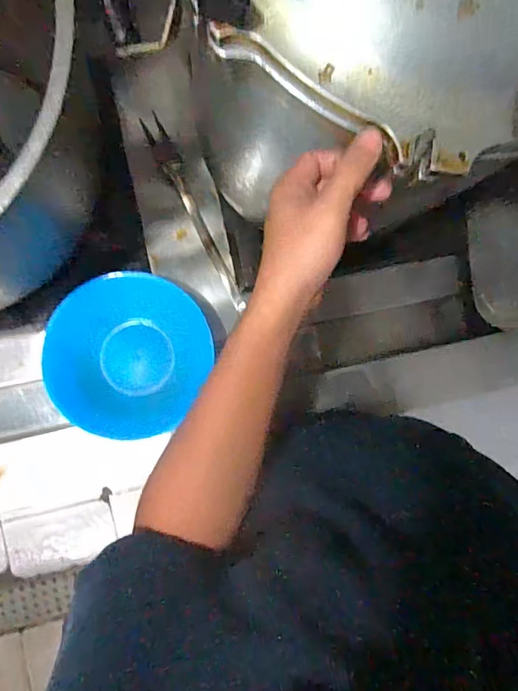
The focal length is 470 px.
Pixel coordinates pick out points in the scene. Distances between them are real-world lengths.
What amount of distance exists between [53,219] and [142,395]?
260 millimetres

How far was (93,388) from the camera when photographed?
2.079ft

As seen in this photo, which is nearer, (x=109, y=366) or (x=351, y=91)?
(x=351, y=91)

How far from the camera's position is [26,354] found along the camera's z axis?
26.75 inches

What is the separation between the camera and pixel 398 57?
0.305 meters

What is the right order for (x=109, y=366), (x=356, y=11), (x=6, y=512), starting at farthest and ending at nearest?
(x=6, y=512), (x=109, y=366), (x=356, y=11)

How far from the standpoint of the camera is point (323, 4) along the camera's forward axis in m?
0.299

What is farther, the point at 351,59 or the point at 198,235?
the point at 198,235

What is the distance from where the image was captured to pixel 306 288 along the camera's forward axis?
332 mm

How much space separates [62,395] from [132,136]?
37.9cm

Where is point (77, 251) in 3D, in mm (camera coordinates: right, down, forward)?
(-246, -127, 641)

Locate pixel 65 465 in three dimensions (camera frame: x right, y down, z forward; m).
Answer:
(-0.518, 0.322, 1.265)

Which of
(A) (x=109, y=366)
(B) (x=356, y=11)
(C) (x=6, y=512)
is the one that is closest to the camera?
(B) (x=356, y=11)

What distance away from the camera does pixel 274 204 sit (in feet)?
1.125

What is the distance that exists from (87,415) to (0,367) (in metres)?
0.150

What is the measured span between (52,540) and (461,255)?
120.3 centimetres

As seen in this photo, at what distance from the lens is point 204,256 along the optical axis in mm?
701

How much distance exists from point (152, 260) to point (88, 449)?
775 mm

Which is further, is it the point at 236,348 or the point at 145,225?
the point at 145,225

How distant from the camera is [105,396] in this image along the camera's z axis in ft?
2.105

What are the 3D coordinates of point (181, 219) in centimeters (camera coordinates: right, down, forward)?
(-11.5, -18.6, 70.0)

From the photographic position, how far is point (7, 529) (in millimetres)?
1237
